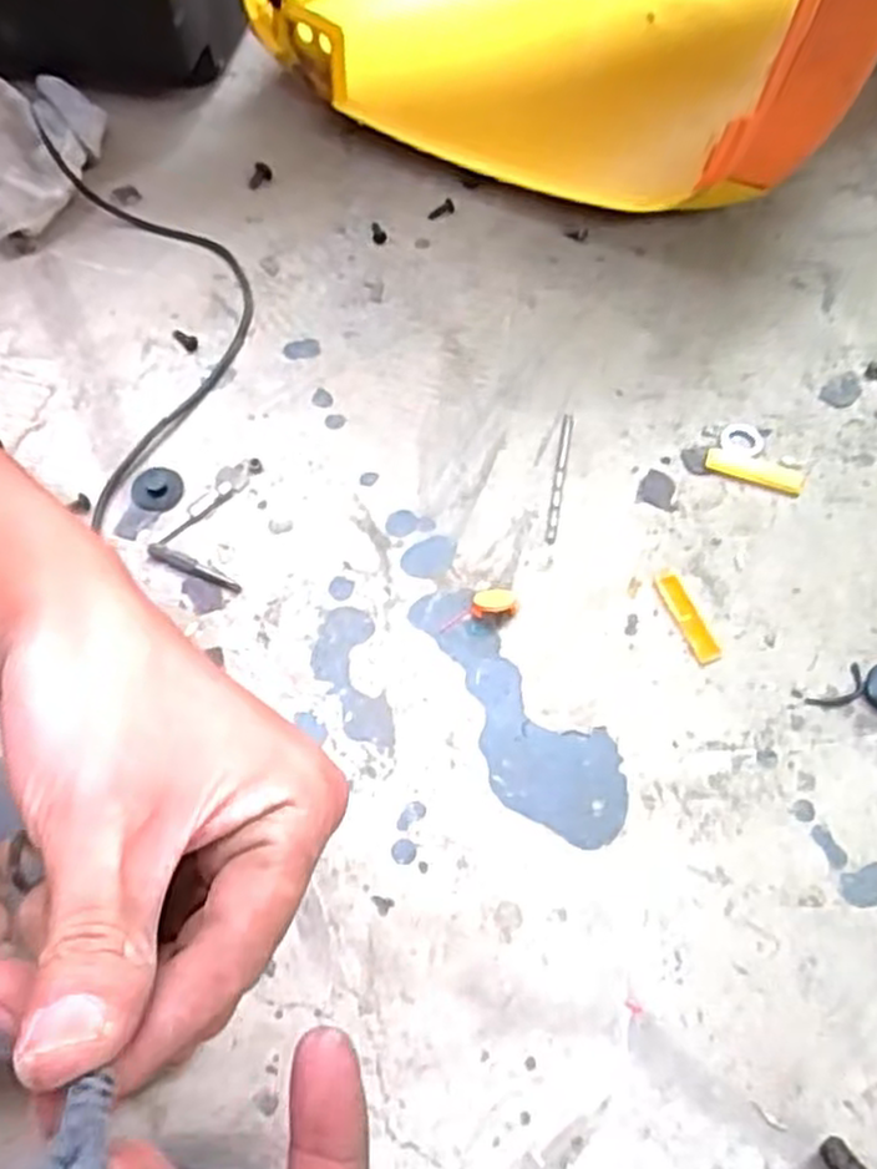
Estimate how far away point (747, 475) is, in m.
0.470
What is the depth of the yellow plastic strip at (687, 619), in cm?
43.5
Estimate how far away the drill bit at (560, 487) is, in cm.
46.9
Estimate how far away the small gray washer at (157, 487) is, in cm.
46.1
